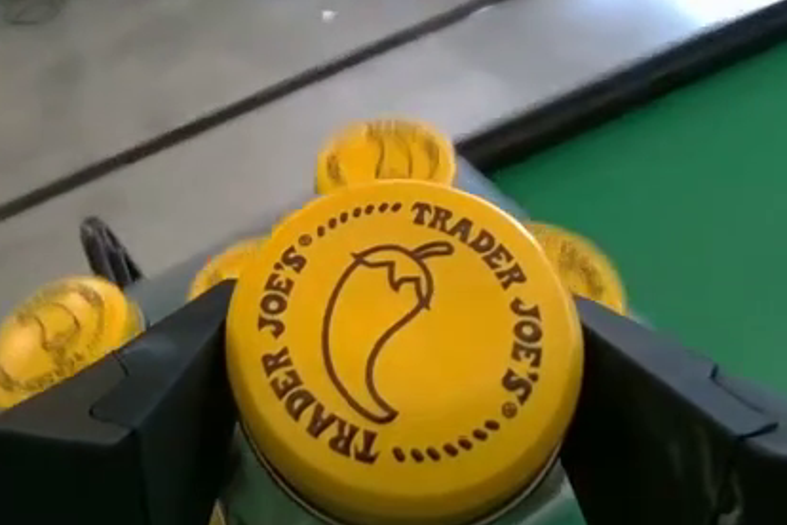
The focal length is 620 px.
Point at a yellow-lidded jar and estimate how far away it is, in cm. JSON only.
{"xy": [390, 147], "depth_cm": 21.6}
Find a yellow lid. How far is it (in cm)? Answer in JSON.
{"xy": [75, 322], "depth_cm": 19.4}
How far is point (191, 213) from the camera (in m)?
1.573
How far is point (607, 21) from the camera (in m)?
1.793
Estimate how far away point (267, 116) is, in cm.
177.9
